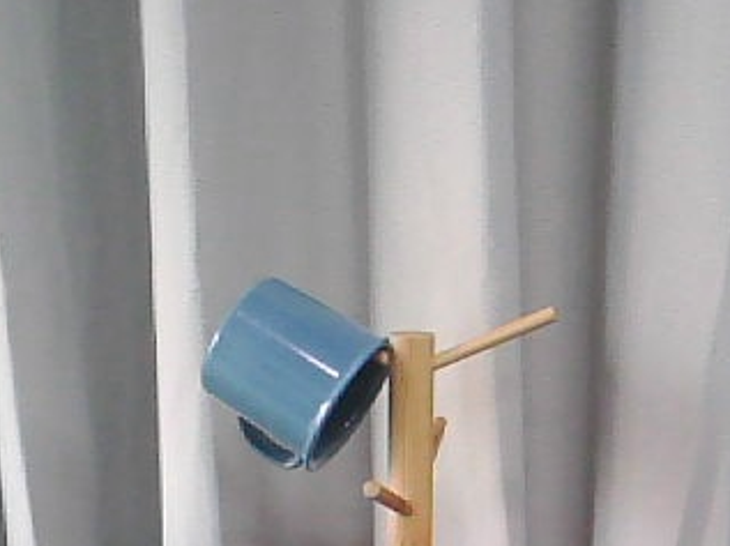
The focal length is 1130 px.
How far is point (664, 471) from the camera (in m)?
0.644
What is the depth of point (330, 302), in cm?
69.0
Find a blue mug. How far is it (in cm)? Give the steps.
Pixel: (293, 367)
Endpoints: (215, 335), (361, 418)
Span in the image = √((361 - 215)² + (418 - 335)²) = 168 px
Real span ≈ 8.2 cm
Distance from the camera = focal length × real span / span in the image = 1130 × 8.2 / 168 = 55.2 cm
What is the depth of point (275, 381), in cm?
53.9
